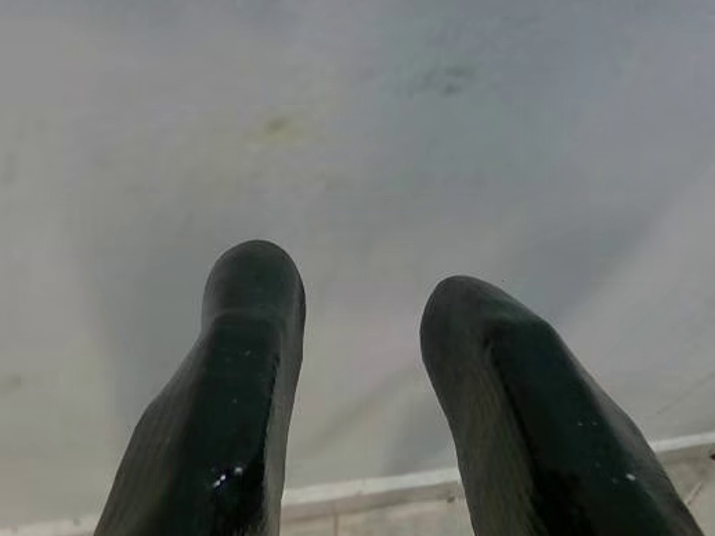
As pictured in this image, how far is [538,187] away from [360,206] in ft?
0.370

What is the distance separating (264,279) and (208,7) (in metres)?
0.173

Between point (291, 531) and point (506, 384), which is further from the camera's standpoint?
point (291, 531)

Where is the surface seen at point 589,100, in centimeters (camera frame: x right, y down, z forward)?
(12.4, -9.0, 30.8)

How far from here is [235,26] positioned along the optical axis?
229mm

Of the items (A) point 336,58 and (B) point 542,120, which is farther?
(B) point 542,120

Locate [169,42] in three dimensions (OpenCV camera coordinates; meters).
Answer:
(-0.077, -0.093, 0.227)

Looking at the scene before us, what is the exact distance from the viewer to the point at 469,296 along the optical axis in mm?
91

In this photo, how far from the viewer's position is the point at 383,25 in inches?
9.67

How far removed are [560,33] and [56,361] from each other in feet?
1.199

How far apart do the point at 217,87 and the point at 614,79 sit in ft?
0.670

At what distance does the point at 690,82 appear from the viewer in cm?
31.6

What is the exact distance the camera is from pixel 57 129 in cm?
24.5

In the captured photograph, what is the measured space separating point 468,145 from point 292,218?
0.348 feet

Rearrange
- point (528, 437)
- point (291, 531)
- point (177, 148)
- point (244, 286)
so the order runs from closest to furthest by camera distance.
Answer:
point (528, 437) < point (244, 286) < point (177, 148) < point (291, 531)

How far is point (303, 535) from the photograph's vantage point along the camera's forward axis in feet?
2.506

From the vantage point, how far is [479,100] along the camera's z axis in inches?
11.44

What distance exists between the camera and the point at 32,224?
0.931ft

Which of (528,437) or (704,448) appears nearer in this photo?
(528,437)

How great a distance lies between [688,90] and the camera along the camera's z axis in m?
0.321

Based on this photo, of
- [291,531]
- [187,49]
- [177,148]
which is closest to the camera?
[187,49]

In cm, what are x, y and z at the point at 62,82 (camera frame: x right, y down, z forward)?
(-12.3, -7.8, 22.9)

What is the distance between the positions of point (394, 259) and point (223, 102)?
0.537 ft
